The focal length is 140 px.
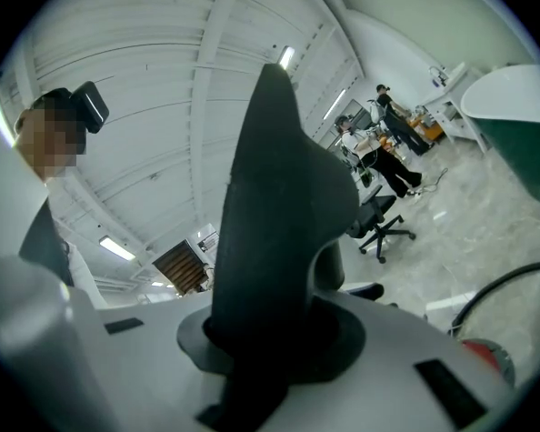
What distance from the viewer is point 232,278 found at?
0.200 feet

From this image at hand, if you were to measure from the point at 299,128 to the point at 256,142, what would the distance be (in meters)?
0.023

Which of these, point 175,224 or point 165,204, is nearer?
point 165,204

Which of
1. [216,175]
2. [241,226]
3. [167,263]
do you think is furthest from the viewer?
[167,263]

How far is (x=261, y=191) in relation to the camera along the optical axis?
0.202ft

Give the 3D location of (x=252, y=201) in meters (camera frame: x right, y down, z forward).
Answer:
(-0.008, -0.007, 0.061)

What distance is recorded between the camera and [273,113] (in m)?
0.062

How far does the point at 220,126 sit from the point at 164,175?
1291 millimetres

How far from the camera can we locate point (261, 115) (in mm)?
62

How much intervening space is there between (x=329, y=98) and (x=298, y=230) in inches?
211.18

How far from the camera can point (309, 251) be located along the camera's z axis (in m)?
0.061

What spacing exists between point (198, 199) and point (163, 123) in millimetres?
1996

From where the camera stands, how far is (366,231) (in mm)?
1118

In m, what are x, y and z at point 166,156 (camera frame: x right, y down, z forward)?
(-1.632, -0.920, 1.779)

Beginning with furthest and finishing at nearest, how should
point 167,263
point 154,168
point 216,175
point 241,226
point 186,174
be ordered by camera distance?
1. point 167,263
2. point 216,175
3. point 186,174
4. point 154,168
5. point 241,226

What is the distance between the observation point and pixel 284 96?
62mm

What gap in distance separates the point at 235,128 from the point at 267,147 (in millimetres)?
2931

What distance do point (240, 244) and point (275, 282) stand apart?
2.4 centimetres

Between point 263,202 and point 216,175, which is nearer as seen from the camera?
point 263,202

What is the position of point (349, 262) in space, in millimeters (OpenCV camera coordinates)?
(899, 532, 1384)

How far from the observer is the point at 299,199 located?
6.2cm

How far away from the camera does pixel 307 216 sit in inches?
2.42

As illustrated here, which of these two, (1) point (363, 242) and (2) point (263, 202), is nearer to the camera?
(2) point (263, 202)
